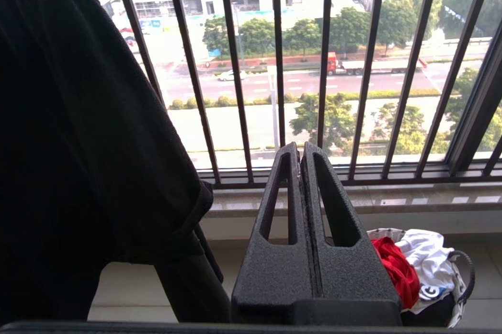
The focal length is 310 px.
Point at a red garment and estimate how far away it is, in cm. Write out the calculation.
Pixel: (402, 273)
Edge pixels: (384, 237), (415, 302)
Apparent size = √((415 - 384)² + (302 - 237)²) = 72 px
True size ≈ 19.4 cm
Distance = focal length × true size / apparent size = 310 × 19.4 / 72 = 83.5 cm
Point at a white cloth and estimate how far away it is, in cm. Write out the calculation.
Pixel: (421, 242)
Edge pixels: (420, 229), (436, 301)
Apparent size = √((436 - 420)² + (301 - 229)²) = 74 px
True size ≈ 20.7 cm
Distance = focal length × true size / apparent size = 310 × 20.7 / 74 = 86.7 cm
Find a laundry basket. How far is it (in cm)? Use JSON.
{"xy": [462, 291], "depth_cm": 81.7}
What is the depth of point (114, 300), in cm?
121.3
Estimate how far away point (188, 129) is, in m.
1.06
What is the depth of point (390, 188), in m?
1.18
